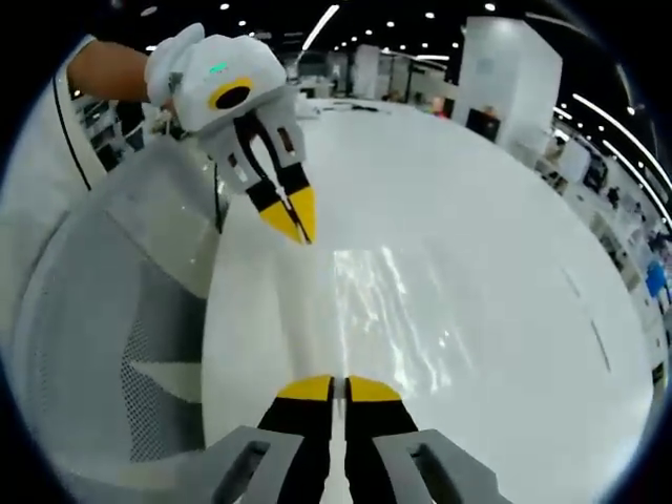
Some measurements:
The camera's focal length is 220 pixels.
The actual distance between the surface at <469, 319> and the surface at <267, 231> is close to twenty-six centimetres.
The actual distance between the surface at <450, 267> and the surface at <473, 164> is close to forty-nine centimetres.
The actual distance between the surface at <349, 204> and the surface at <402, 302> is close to seventeen centimetres.
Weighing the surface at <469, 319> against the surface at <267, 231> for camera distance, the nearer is the surface at <469, 319>.
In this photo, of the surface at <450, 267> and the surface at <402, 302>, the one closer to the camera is the surface at <402, 302>.
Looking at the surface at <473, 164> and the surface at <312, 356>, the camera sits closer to the surface at <312, 356>.
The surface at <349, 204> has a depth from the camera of thirty-two centimetres.
